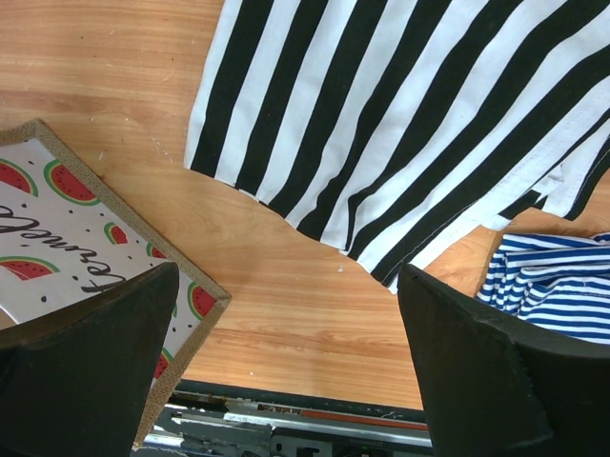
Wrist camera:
The black-and-white striped cloth at [393, 124] within 22 cm of the fingers' ends? Answer in JSON.
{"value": true}

